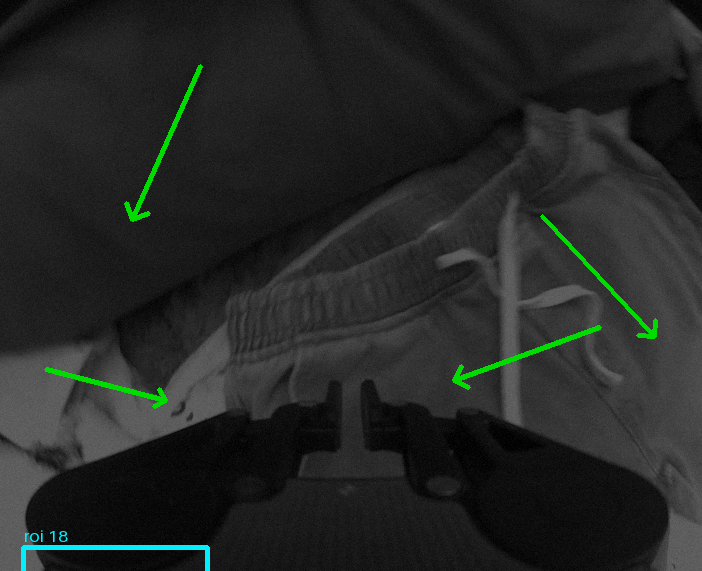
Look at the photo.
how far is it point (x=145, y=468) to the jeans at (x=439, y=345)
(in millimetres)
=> About 183 millimeters.
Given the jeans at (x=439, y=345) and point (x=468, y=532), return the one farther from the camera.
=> The jeans at (x=439, y=345).
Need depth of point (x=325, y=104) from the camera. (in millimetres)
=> About 149 millimeters.
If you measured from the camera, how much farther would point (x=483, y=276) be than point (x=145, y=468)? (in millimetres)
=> About 155 millimeters.
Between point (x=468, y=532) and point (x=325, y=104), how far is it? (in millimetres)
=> About 175 millimeters.
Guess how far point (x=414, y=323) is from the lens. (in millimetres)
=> About 202 millimeters.
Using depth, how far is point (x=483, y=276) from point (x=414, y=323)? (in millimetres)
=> About 58 millimeters.
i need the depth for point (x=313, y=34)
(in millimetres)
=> About 121 millimeters.
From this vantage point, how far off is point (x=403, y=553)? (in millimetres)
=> About 39 millimeters.
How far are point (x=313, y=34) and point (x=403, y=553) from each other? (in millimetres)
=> About 183 millimeters.
